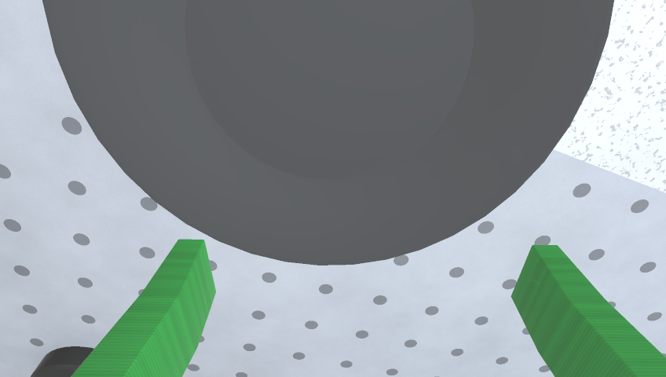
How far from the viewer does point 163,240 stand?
27.3 centimetres

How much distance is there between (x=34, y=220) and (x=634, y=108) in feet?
1.283

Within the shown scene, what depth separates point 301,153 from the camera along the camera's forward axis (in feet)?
0.755

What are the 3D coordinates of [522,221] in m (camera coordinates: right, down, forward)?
(0.132, 0.023, 0.264)

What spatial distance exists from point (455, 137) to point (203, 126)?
0.147 m

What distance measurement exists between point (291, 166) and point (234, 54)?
73mm

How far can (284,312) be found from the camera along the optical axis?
31.5 cm

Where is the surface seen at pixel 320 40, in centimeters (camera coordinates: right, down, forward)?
(-0.6, -7.6, 19.5)

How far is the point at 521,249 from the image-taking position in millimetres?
278

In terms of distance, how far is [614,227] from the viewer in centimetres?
26.7

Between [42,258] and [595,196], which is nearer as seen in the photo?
[595,196]

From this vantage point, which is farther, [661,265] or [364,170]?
[661,265]

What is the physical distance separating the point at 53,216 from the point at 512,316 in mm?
360

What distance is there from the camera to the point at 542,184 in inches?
9.74

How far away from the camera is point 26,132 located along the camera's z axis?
227 mm

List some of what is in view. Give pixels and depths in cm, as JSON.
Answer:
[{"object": "plate", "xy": [329, 111], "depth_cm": 21.6}]

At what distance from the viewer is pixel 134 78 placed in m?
0.196

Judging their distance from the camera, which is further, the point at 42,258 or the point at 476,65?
the point at 42,258
